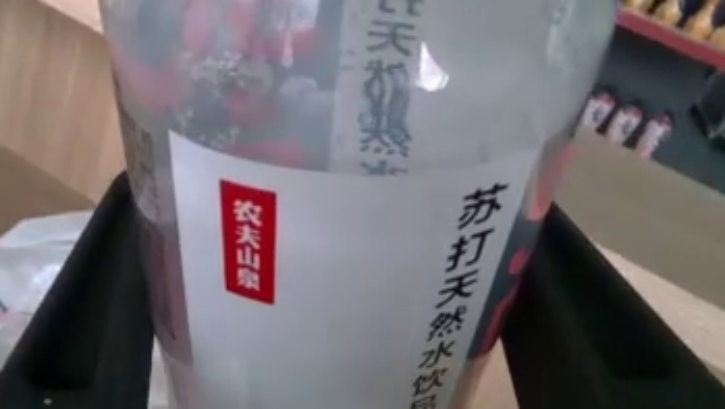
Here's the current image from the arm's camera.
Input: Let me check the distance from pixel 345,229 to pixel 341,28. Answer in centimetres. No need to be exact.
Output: Approximately 2 cm.
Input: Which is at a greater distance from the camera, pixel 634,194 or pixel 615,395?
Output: Pixel 634,194.
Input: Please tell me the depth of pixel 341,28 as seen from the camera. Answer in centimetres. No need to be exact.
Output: Approximately 7 cm.
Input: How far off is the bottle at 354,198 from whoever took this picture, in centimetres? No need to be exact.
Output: Approximately 7 cm.
